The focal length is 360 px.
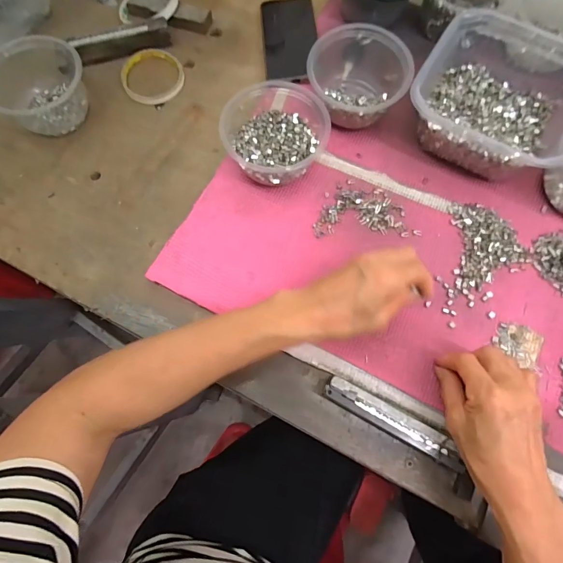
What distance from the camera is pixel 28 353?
0.883 m

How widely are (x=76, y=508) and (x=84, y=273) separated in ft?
0.803

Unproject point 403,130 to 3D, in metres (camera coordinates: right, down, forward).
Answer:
(0.151, -0.188, 0.451)

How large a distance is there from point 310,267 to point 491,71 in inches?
13.32

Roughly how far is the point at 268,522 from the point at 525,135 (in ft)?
1.931

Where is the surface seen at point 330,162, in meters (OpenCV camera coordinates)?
(0.059, -0.142, 0.436)

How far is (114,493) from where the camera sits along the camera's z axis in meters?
0.815

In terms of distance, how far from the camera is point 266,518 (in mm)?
497

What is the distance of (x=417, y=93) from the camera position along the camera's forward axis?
1.246 feet

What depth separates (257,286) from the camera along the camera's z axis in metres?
0.399

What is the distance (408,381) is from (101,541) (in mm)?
921

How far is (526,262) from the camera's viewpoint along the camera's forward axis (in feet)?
1.307

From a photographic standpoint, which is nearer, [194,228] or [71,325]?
[194,228]

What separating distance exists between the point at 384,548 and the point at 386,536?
0.026 m

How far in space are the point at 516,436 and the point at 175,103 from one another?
51.9 cm

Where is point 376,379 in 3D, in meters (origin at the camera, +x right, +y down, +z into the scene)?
(0.095, 0.098, 0.362)

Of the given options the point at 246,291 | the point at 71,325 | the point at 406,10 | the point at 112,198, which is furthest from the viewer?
the point at 71,325

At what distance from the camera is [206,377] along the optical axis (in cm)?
30.2

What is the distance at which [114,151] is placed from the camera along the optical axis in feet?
1.496

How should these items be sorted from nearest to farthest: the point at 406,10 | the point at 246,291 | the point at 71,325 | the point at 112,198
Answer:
the point at 246,291, the point at 112,198, the point at 406,10, the point at 71,325

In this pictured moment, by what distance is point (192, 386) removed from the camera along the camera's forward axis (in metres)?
0.304

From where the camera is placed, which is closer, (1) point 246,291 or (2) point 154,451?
(1) point 246,291

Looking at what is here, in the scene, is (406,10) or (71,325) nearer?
(406,10)
